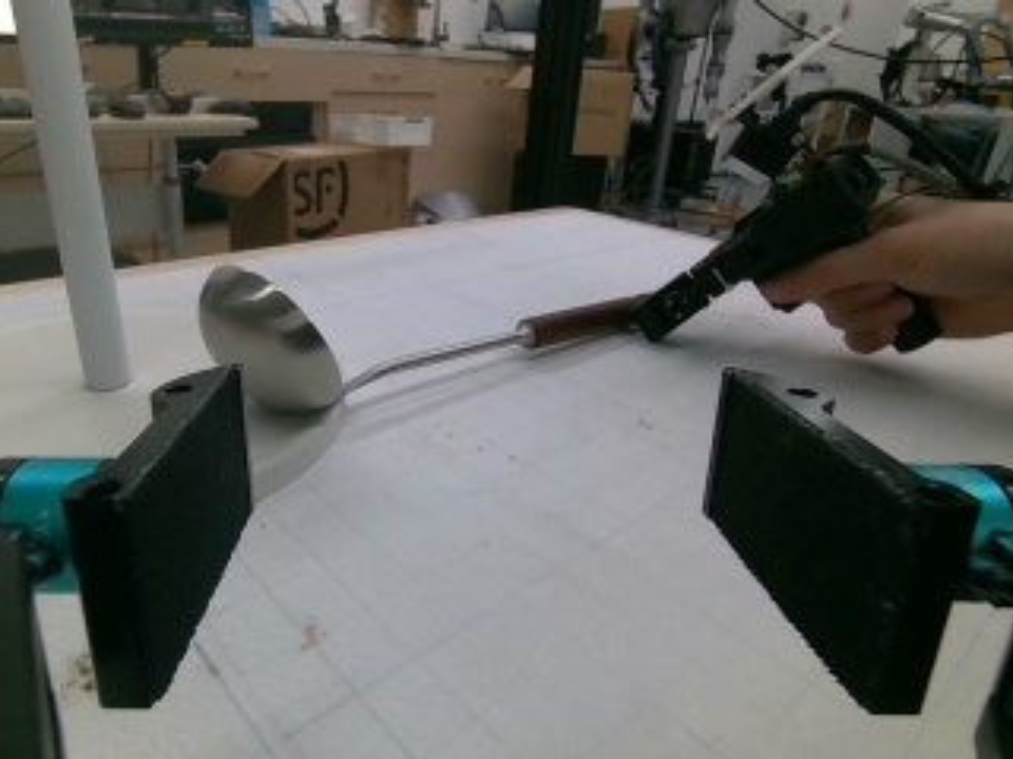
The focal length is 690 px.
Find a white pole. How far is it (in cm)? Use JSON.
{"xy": [49, 61], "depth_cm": 24.4}
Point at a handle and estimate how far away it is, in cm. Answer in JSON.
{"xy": [593, 320], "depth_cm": 40.2}
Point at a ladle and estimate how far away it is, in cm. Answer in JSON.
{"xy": [257, 330], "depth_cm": 25.3}
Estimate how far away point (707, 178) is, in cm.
384.0
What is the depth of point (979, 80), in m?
3.988
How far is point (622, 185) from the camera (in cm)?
370.7
